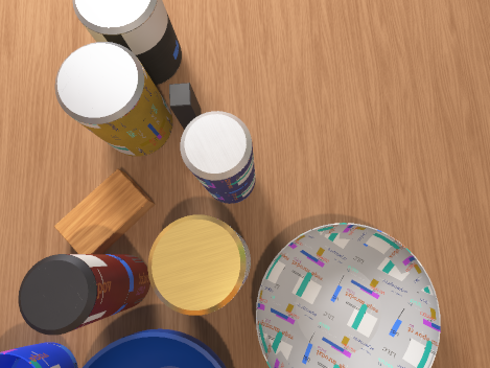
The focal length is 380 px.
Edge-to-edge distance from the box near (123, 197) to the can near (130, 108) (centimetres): 1.9
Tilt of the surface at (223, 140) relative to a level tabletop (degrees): 0
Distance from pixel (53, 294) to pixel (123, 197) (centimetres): 13.6
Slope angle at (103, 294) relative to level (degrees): 90
